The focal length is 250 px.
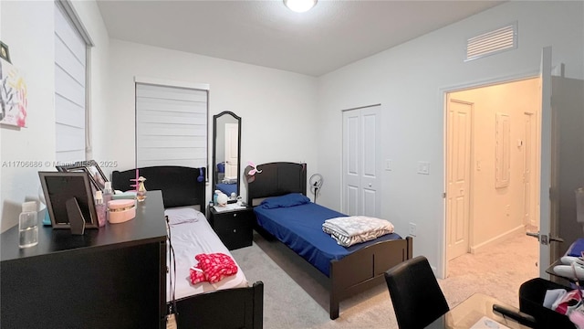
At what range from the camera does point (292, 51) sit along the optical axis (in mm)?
3383

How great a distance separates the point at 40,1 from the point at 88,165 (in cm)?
77

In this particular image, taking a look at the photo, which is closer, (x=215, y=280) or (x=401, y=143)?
(x=215, y=280)

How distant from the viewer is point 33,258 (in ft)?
2.19

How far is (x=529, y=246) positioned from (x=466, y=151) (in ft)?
5.92

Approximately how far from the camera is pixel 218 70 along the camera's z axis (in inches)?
144

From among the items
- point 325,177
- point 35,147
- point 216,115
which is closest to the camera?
point 35,147

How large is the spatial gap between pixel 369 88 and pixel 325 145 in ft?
4.24

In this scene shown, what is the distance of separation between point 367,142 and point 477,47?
1.65 m

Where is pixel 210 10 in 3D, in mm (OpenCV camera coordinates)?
(-772, -1454, 2357)

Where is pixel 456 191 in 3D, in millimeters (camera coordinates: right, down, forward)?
(2153, 352, 3258)

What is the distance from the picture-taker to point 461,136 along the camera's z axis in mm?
3268

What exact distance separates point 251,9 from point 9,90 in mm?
1982

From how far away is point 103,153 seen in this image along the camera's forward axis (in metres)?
2.69

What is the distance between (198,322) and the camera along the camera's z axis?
1490mm

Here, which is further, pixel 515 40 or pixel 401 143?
pixel 401 143

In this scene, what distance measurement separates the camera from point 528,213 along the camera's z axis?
4367 millimetres

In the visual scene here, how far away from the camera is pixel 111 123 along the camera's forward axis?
10.0ft

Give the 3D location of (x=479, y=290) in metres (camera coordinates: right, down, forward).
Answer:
(1.92, 1.28, 2.55)

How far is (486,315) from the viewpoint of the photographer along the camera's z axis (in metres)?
1.32

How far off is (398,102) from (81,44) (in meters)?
3.27

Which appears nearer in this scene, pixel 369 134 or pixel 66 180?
pixel 66 180

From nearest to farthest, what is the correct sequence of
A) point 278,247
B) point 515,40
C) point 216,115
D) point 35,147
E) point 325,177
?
point 35,147
point 515,40
point 278,247
point 216,115
point 325,177
